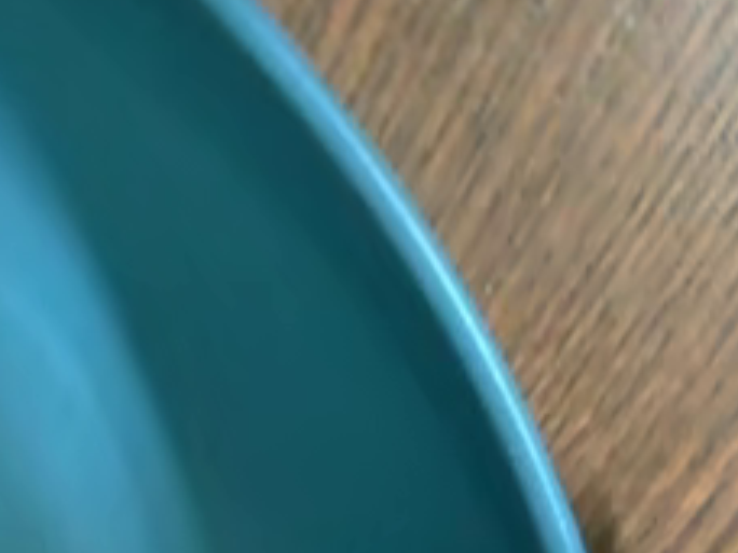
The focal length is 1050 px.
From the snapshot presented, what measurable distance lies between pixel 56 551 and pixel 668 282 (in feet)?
0.250

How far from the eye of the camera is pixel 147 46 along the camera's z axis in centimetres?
10.8

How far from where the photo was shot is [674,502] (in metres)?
0.121

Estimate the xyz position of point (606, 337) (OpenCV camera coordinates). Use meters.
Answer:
(0.025, 0.007, 0.116)

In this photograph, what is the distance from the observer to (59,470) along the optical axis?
0.120 metres

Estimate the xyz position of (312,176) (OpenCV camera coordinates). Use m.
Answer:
(-0.006, -0.011, 0.111)

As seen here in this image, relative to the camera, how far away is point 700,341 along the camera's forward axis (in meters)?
0.116

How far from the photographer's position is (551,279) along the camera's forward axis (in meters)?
0.115

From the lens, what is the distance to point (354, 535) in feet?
0.400

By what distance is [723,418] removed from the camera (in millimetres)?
118

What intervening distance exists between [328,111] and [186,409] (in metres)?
0.037

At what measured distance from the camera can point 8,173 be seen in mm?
111

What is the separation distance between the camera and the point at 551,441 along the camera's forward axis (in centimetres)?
11.9

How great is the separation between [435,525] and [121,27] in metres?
0.065

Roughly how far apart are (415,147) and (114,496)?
0.053 meters

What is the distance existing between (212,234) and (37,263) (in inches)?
0.79

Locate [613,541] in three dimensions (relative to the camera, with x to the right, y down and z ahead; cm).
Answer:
(2.7, 3.0, 12.2)
